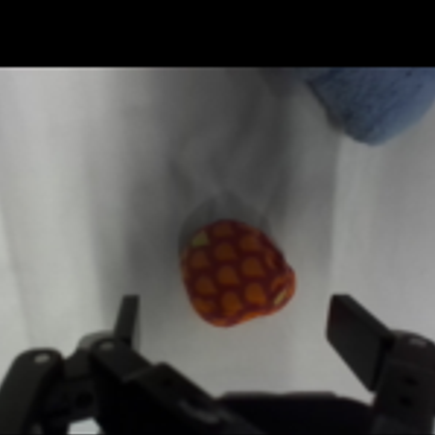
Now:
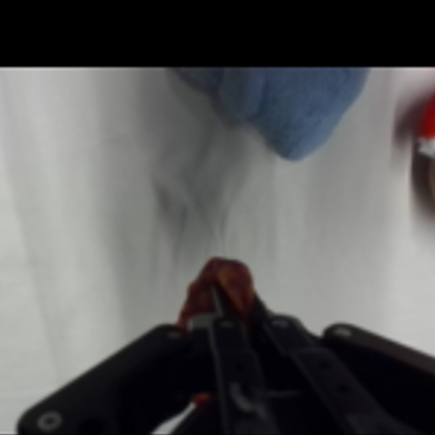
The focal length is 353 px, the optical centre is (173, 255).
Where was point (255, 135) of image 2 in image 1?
[314, 109]
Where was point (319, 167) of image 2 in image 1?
[397, 157]
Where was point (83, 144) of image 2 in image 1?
[80, 115]
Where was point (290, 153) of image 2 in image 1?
[370, 132]
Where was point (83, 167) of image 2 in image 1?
[79, 146]
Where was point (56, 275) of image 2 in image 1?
[43, 285]
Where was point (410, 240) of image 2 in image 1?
out of view
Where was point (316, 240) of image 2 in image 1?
[383, 254]
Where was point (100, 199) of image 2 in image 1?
[101, 190]
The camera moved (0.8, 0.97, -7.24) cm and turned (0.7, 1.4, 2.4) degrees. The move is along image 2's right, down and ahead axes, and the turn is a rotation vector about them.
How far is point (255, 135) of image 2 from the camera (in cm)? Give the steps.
In image 1: (314, 109)
Lens distortion: small
Corrected for the turn = (314, 109) rotated by (-0.7, -1.4, -2.4) degrees = (297, 110)
Shift in x = 297 - 255 = 42 px
Pixels from centre = 297 - 173 = 124 px
Depth = (focal length * move right - pixels from centre * move ahead) / shift = (353 * 0.8 - 124 * (-7.24)) / 42 = (282.4 - (-897.76)) / 42 = 1180.16 / 42 = 28.1 cm
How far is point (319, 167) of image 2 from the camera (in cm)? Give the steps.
In image 1: (397, 157)
Lens distortion: small
Corrected for the turn = (397, 157) rotated by (-0.7, -1.4, -2.4) degrees = (380, 154)
Shift in x = 380 - 319 = 61 px
Pixels from centre = 380 - 173 = 207 px
Depth = (focal length * move right - pixels from centre * move ahead) / shift = (353 * 0.8 - 207 * (-7.24)) / 61 = (282.4 - (-1498.68)) / 61 = 1781.08 / 61 = 29.2 cm
